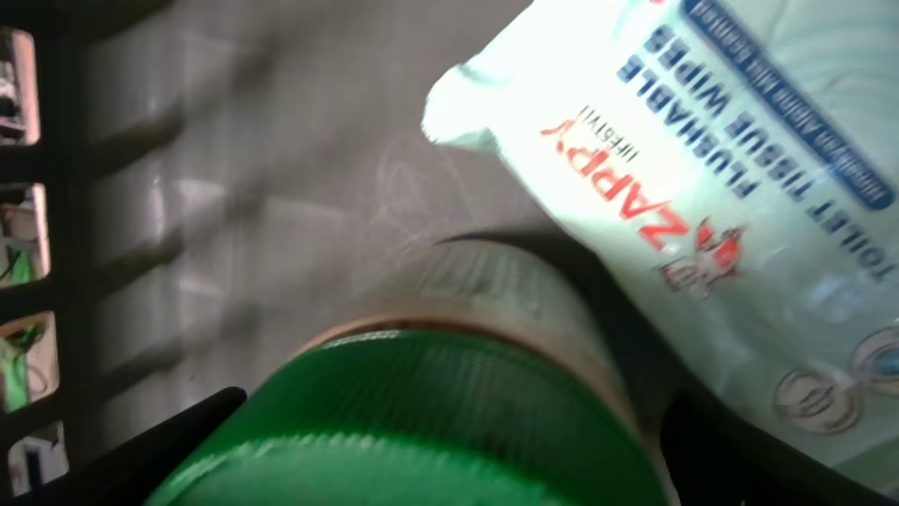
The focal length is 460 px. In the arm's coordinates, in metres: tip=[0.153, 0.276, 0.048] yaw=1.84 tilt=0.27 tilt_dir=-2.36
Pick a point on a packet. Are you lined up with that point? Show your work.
Packet: pixel (688, 118)
Where the gripper would land: (464, 351)
Error right in the image ≈ 0.043 m
Error up in the image ≈ 0.060 m
Image right, in the arm's axes = (cos(yaw), sin(yaw)) = (cos(1.84), sin(1.84)) = (-0.266, 0.964)
Image up, in the arm's axes = (-sin(yaw), cos(yaw)) = (-0.964, -0.266)
Move = error right × image right + error up × image up = 0.043 × (-0.266, 0.964) + 0.060 × (-0.964, -0.266) = (-0.069, 0.025) m
New position = tip + move = (0.153, 0.276) + (-0.069, 0.025) = (0.084, 0.301) m
Length of the move = √((-0.069)² + 0.025²) = 0.073 m
Lined up (within 0.02 m)? 0.073 ≥ 0.02, so no
